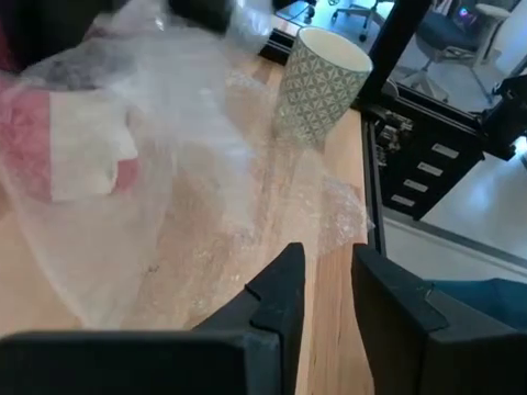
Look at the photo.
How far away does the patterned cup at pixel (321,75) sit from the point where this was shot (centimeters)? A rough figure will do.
The depth is 34 centimeters.
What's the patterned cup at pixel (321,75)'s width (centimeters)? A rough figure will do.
8 centimeters, roughly.
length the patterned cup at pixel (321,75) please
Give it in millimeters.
Roughly 119 millimeters at its longest.
